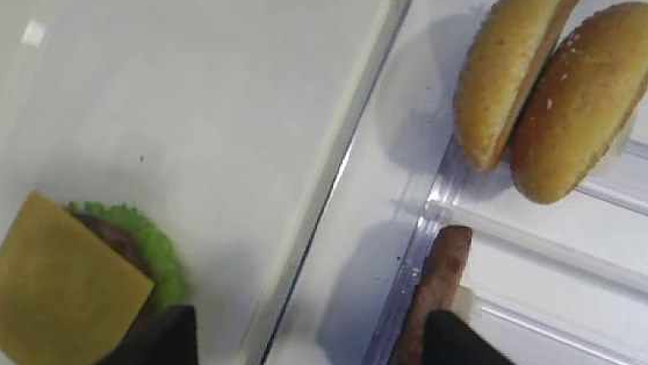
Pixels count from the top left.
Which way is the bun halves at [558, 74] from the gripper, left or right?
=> right
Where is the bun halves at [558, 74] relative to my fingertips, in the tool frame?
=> right by 10.0 cm, up by 3.8 cm, forward by 13.5 cm
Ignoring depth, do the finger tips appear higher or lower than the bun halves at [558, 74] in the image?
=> lower
